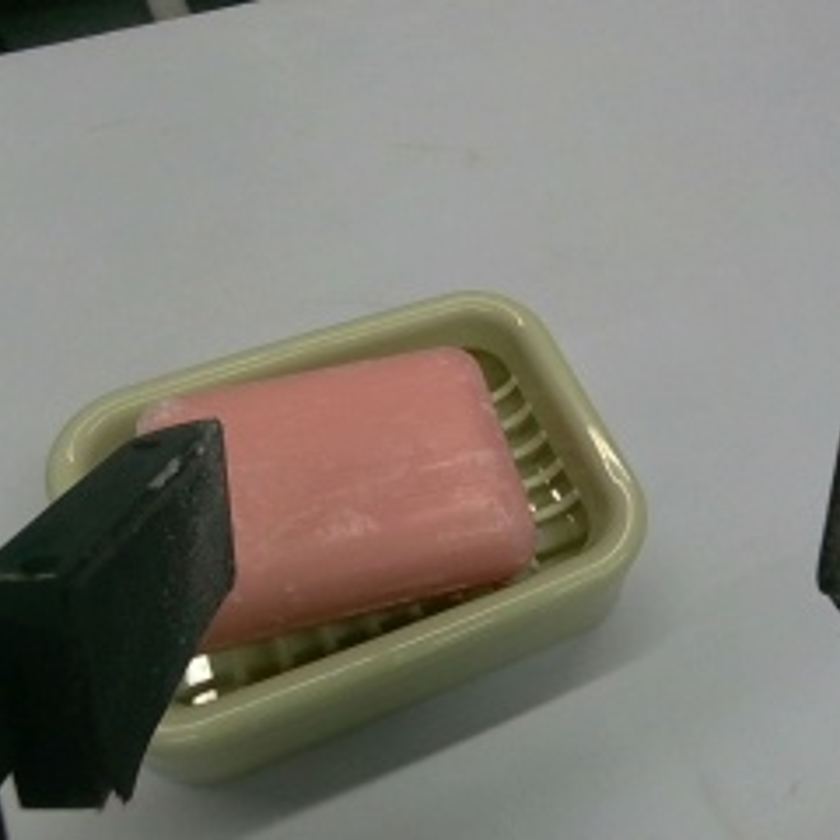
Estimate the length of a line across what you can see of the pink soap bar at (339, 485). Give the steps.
Physical size ≈ 5.2 cm
Opposite edges: (312, 372), (369, 610)
Size in pixels = √((369 − 312)² + (610 − 372)²) = 245 px
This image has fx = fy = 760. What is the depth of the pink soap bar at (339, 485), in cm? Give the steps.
Depth = focal length × physical size ÷ size in pixels = 760 × 5.2 ÷ 245 = 16.1 cm
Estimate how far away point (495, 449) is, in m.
0.159
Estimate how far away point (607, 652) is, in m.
0.184
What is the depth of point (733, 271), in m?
0.252
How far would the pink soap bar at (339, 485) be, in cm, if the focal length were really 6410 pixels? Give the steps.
Depth = focal length × physical size ÷ size in pixels = 6410 × 5.2 ÷ 245 = 136.0 cm
